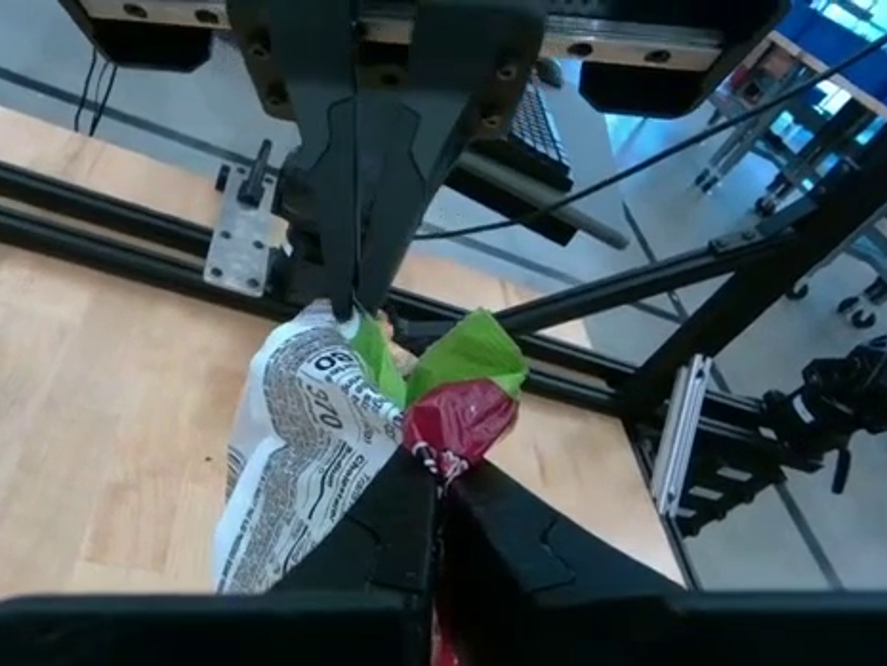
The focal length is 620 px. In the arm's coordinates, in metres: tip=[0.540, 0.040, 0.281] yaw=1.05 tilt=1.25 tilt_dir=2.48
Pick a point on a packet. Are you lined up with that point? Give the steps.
Packet: at (315, 439)
Spot straight below the gripper: (424, 458)
Error right in the picture ≈ -0.015 m
Error up in the picture ≈ 0.016 m
Picture right, in the arm's axes = (cos(yaw), sin(yaw)) = (cos(1.05), sin(1.05)) = (0.498, 0.867)
Picture up, in the arm's axes = (-sin(yaw), cos(yaw)) = (-0.867, 0.498)
Move = error right × picture right + error up × picture up = -0.015 × (0.498, 0.867) + 0.016 × (-0.867, 0.498) = (-0.021, -0.005) m
Target = tip + move = (0.540, 0.040) + (-0.021, -0.005) = (0.519, 0.035) m
Length of the move = √((-0.021)² + (-0.005)²) = 0.022 m
Lined up (within 0.02 m)? 0.022 ≥ 0.02, so no
